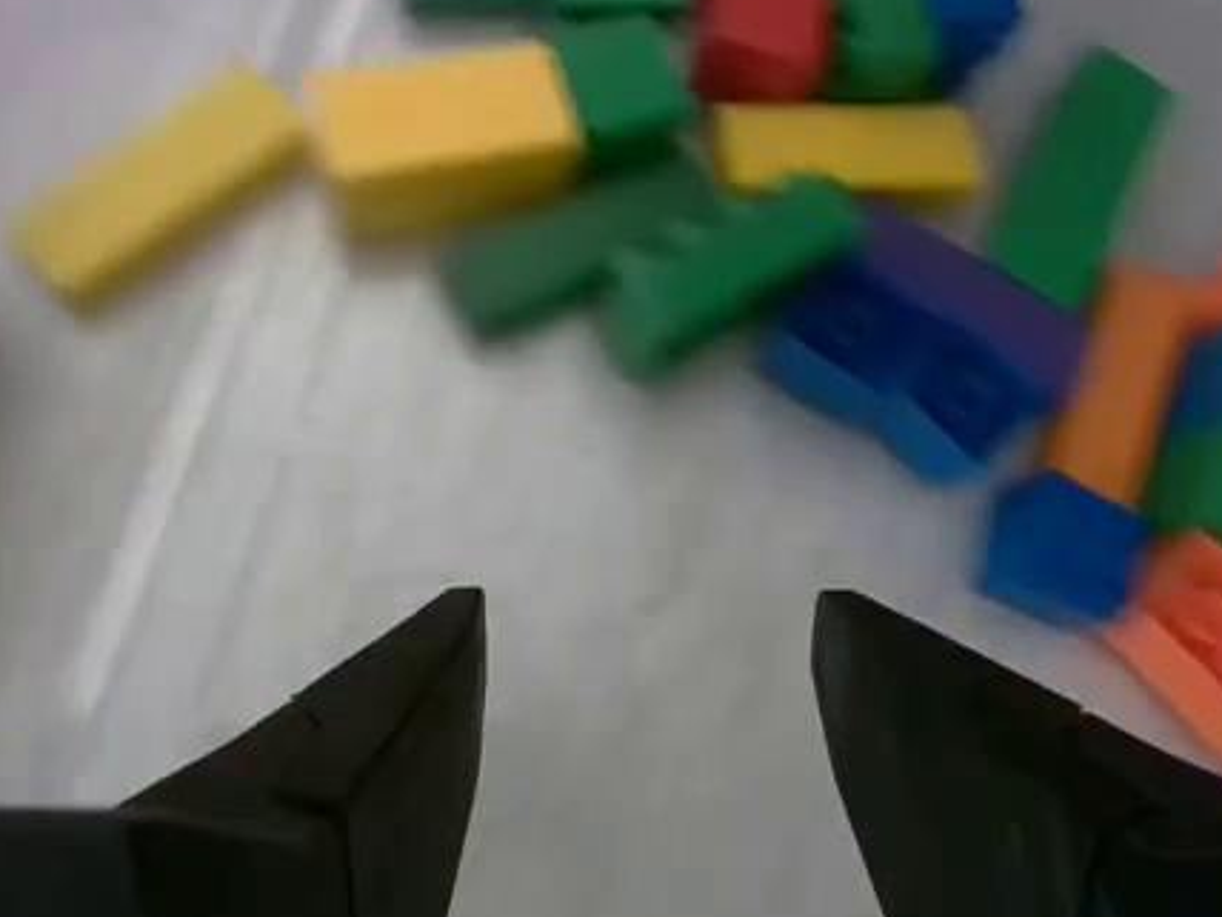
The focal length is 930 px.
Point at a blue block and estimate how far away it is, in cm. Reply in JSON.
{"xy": [1066, 541], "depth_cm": 23.4}
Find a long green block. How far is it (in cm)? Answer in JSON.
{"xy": [1074, 187], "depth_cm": 26.7}
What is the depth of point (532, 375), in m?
0.241
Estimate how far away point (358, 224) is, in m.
0.230
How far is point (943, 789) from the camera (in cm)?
7.4
